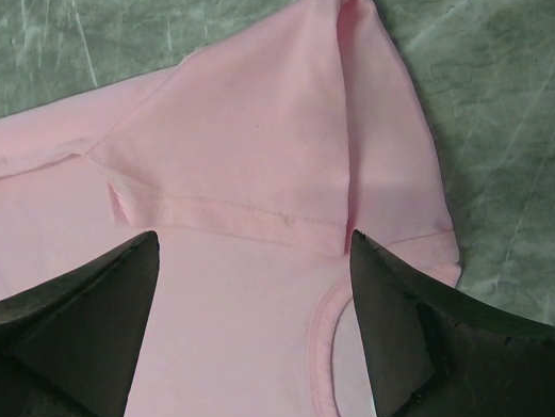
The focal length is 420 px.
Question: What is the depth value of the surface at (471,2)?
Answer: Roughly 6.7 inches from the viewpoint.

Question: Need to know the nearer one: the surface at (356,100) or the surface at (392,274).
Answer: The surface at (392,274), I think.

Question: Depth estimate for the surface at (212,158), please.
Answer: Looks like 9.5 inches.

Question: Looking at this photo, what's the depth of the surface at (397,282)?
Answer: 3.8 inches, roughly.

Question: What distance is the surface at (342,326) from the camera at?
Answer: Close to 9.2 inches.

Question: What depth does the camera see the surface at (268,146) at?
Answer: Looks like 8.8 inches.

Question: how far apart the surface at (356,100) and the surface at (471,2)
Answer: Just about 2.4 inches.

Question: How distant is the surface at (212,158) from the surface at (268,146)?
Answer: I'd say 1.5 inches.

